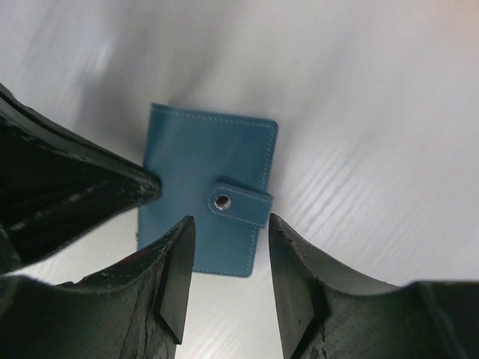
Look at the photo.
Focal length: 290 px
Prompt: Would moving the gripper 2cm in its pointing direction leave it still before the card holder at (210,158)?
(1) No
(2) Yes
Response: 2

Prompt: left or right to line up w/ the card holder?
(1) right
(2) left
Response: 2

